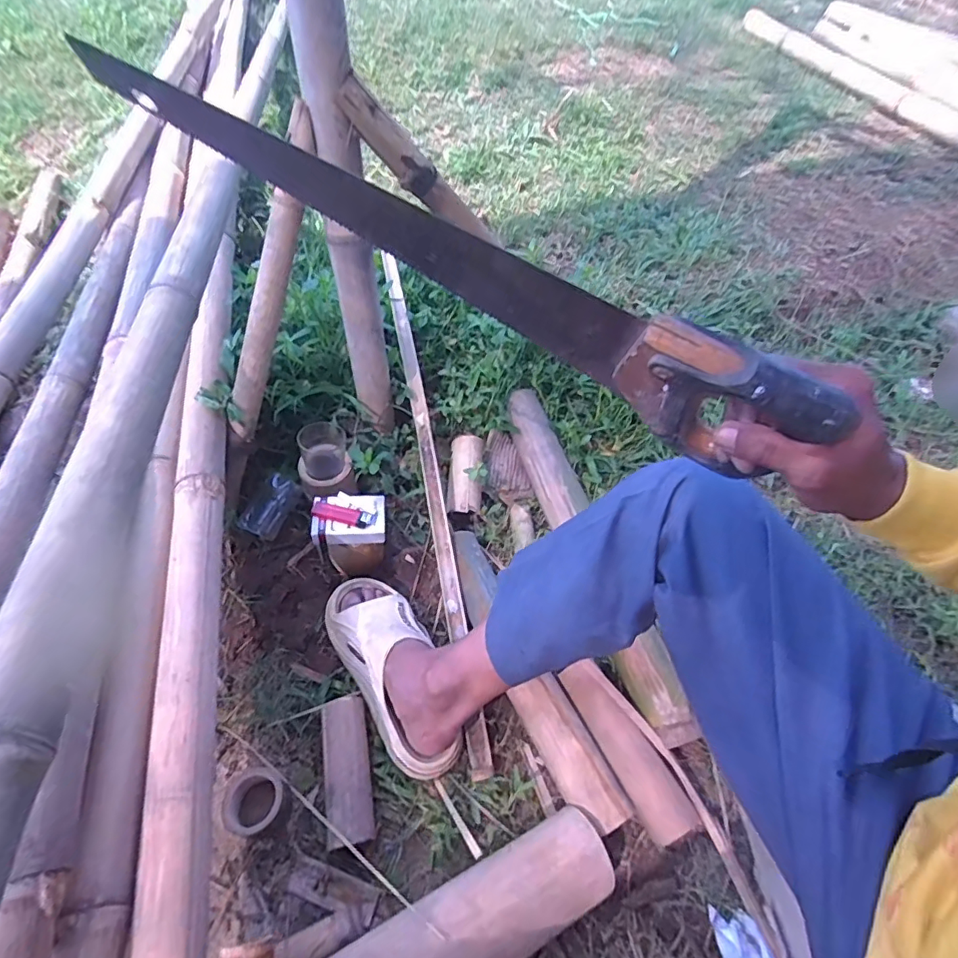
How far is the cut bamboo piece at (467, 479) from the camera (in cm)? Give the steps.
Opposite edges: (469, 434), (463, 514)
Actual size: about 13.2 cm
Size in the image = sqrt((469 - 463)^2 + (514 - 434)^2) = 80 px
Focal length: about 520 px
Distance = focal length * actual size / size in the image = 520 * 13.2 / 80 = 85.8 cm
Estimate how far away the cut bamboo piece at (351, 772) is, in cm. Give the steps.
Opposite edges: (344, 696), (352, 844)
Actual size: about 17.5 cm
Size in the image = sqrt((352 - 344)^2 + (844 - 696)^2) = 148 px
Distance = focal length * actual size / size in the image = 520 * 17.5 / 148 = 61.5 cm
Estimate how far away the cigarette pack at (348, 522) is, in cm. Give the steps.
Opposite edges: (310, 521), (386, 521)
Actual size: about 10.6 cm
Size in the image = 386 - 310 = 76 px
Distance = focal length * actual size / size in the image = 520 * 10.6 / 76 = 72.5 cm
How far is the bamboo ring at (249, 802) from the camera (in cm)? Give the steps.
Opposite edges: (254, 767), (254, 837)
Actual size: about 8.0 cm
Size in the image = 837 - 767 = 70 px
Distance = focal length * actual size / size in the image = 520 * 8.0 / 70 = 59.4 cm
